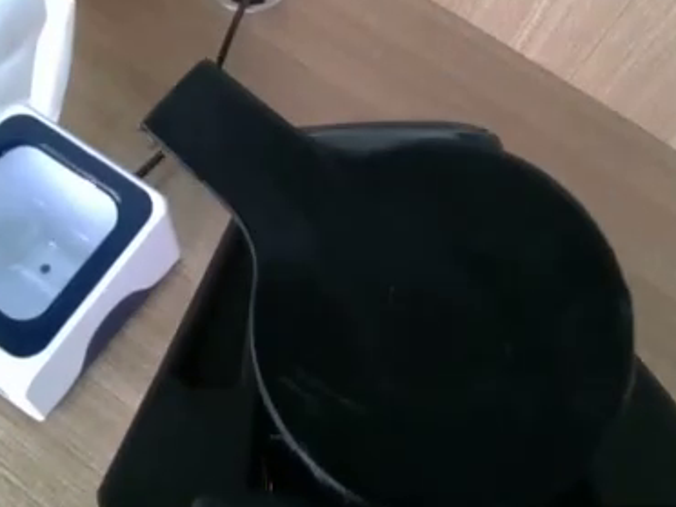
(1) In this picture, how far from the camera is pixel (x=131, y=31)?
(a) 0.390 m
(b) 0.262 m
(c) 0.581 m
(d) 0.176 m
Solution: a
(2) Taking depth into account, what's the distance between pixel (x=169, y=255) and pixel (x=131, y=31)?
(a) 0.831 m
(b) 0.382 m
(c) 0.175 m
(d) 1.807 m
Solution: c
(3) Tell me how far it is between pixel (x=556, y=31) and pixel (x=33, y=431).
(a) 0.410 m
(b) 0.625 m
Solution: a
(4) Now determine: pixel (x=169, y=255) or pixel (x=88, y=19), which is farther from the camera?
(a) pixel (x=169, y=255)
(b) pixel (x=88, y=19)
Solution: b
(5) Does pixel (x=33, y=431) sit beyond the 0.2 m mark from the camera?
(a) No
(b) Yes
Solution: b
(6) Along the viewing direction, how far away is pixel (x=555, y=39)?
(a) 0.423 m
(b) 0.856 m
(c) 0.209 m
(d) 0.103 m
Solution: a
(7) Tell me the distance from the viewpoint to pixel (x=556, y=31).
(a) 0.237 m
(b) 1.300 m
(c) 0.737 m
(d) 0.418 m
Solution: d
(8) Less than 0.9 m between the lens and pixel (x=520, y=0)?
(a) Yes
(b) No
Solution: a
